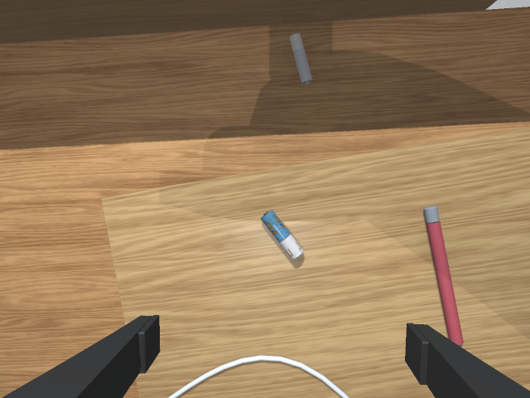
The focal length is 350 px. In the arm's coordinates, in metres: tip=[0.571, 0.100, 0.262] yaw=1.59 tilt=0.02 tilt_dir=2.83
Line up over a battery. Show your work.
Battery: at (281, 235)
Going straight down, the gripper lands at: (280, 242)
Offset right in the image: about 0.001 m
Offset up in the image: about 0.008 m
Image right, in the arm's axes = (cos(yaw), sin(yaw)) = (cos(1.59), sin(1.59)) = (-0.019, 1.000)
Image up, in the arm's axes = (-sin(yaw), cos(yaw)) = (-1.000, -0.019)
Move = offset right * image right + offset up * image up = 0.001 * (-0.019, 1.000) + 0.008 * (-1.000, -0.019) = (-0.008, 0.001) m
New position = tip + move = (0.571, 0.100) + (-0.008, 0.001) = (0.563, 0.101) m
Distance to move = sqrt((-0.008)^2 + 0.001^2) = 0.008 m
Lined up to begin with (within 0.02 m)? 0.008 < 0.02, so yes
